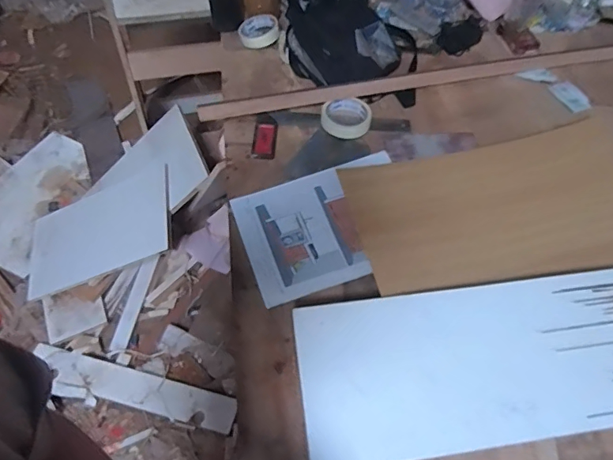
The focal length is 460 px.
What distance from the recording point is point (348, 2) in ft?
3.144

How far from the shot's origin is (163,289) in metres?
1.543

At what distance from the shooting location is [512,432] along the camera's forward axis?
599 mm

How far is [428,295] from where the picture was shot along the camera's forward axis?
0.675m

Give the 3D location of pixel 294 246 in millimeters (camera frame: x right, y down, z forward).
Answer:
(-20, 27, 753)

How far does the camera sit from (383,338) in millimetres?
663

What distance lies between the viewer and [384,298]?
0.676m

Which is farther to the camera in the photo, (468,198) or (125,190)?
(125,190)

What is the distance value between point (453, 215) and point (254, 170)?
1.178 ft

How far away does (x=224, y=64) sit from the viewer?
1.017 m

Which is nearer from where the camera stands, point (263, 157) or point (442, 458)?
point (442, 458)

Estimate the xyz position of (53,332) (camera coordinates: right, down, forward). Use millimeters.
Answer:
(-793, 321, 1464)

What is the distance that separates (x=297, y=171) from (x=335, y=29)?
0.340m

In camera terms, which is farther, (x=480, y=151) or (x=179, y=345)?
(x=179, y=345)

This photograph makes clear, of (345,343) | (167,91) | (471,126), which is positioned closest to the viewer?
(345,343)

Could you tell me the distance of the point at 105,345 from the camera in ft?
4.757

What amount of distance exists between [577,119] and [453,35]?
1.047ft

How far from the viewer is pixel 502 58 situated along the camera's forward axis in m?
0.989

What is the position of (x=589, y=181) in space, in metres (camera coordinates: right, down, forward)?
(0.519, -0.089, 0.818)

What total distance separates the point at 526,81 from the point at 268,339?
0.775m

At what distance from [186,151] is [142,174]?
16.4cm

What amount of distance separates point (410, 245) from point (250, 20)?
66.9 centimetres

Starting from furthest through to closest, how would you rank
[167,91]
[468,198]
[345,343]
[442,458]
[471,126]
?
[167,91], [471,126], [468,198], [345,343], [442,458]
